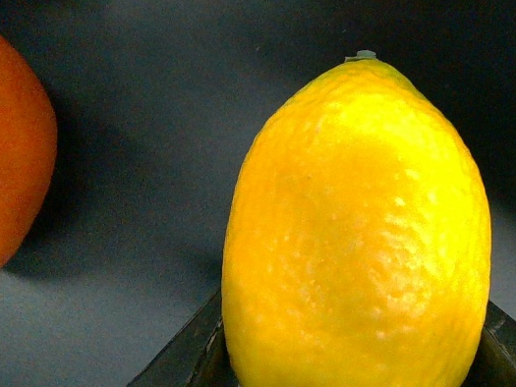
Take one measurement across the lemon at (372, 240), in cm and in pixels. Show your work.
Real span ≈ 5.0 cm
Endpoints: (225, 240), (490, 240)
Apparent span = 490 - 225 = 265 px
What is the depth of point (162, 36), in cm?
15.2
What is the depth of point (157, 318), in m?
0.15
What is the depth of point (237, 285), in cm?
7.1
